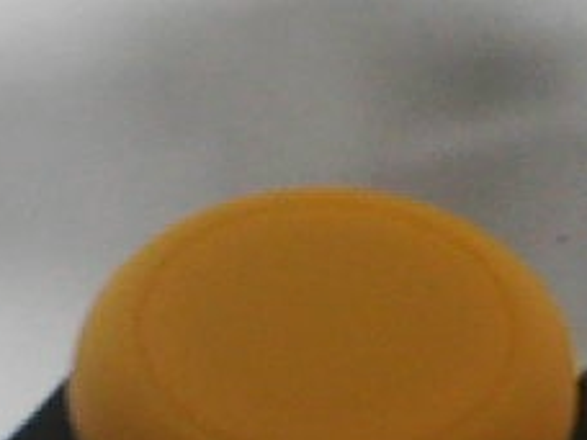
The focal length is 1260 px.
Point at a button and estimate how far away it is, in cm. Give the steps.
Pixel: (323, 379)
Endpoints: (70, 380), (575, 380)
Span in the image = 575 - 70 = 505 px
Actual span: about 3.7 cm
Depth = focal length * actual span / span in the image = 1260 * 3.7 / 505 = 9.2 cm
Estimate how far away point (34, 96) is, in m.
0.13
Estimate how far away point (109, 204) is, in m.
0.14
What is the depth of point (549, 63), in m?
0.14
